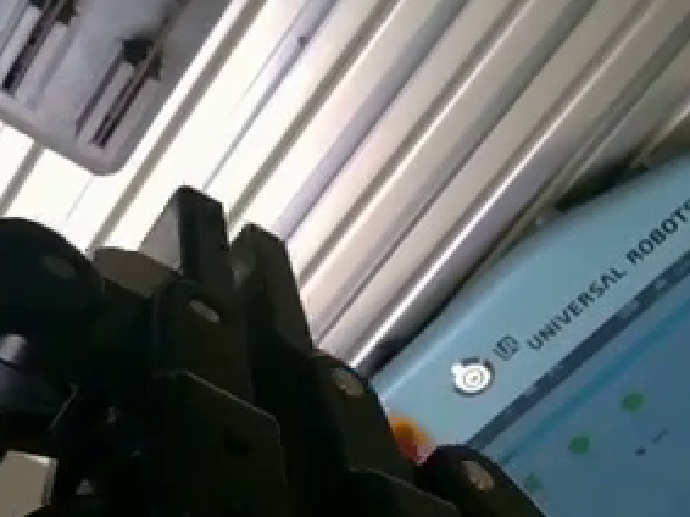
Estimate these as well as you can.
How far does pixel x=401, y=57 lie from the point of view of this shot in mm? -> Estimated at 365 mm.
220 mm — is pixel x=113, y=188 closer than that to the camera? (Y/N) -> N
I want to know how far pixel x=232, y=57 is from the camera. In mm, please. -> 353 mm or so.
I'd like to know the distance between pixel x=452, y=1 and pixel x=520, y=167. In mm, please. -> Roughly 73 mm in a straight line.
